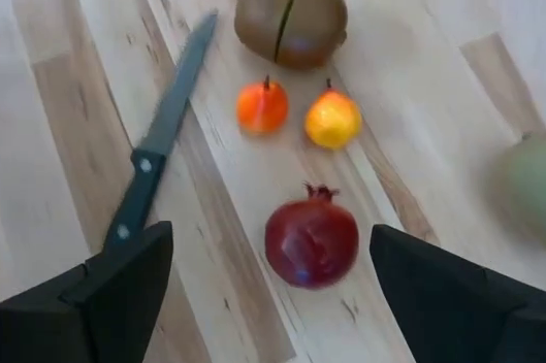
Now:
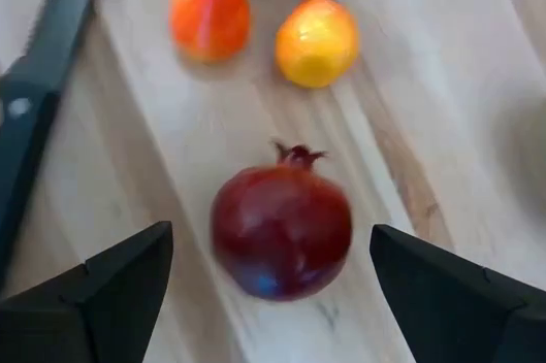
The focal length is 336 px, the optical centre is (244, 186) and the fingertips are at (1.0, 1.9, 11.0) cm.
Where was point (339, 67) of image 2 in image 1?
[347, 134]
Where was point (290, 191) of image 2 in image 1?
[316, 214]
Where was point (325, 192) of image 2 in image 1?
[339, 214]
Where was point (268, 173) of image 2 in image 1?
[303, 205]
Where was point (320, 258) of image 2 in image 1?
[336, 258]
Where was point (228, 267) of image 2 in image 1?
[275, 266]
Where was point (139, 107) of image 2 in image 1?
[215, 164]
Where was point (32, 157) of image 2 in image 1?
[151, 196]
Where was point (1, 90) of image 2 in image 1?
[134, 157]
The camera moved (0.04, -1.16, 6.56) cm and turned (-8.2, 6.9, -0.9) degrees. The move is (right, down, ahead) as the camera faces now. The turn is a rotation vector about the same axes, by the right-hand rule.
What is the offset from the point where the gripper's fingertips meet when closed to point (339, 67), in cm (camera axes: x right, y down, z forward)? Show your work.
Same point in image 1: (347, 134)
Lens distortion: small
Without the rotation = (347, 134) rotated by (8.2, -6.9, 0.9) degrees = (308, 87)
Parallax in x = 308 - 339 = -31 px
Pixels from centre = 308 - 244 = 64 px
Depth = (focal length * move right - pixels from centre * move ahead) / parallax = (336 * 0.04 - 64 * 6.56) / (-31) = (13.44 - 419.84) / (-31) = -406.4 / (-31) = 13.1 cm
Right of the camera = (x - centre x) * depth / focal length = (339 - 244) * 13.1 / 336 = 3.7 cm
Down from the camera = (y - centre y) * depth / focal length = (67 - 186) * 13.1 / 336 = -4.6 cm
Offset = (right, down, depth) - fingertips = (3.7, -4.6, 13.1) - (1.0, 1.9, 11.0) = (2.7, -6.5, 2.1) cm
Would the fingertips close on that exact spot? no
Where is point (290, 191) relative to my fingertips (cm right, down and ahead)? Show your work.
Same point in image 1: (316, 214)
Lens distortion: small
Without the rotation = (316, 214) rotated by (8.2, -6.9, 0.9) degrees = (274, 166)
Parallax in y = 166 - 191 = -25 px
Pixels from centre = 166 - 186 = -20 px
Depth = (focal length * move down - pixels from centre * move ahead) / parallax = (336 * (-1.16) - (-20) * 6.56) / (-25) = (-389.76 - (-131.2)) / (-25) = -258.56 / (-25) = 10.3 cm
Right of the camera = (x - centre x) * depth / focal length = (290 - 244) * 10.3 / 336 = 1.4 cm
Down from the camera = (y - centre y) * depth / focal length = (191 - 186) * 10.3 / 336 = 0.2 cm
Offset = (right, down, depth) - fingertips = (1.4, 0.2, 10.3) - (1.0, 1.9, 11.0) = (0.4, -1.7, -0.7) cm
Would the fingertips close on that exact spot? no
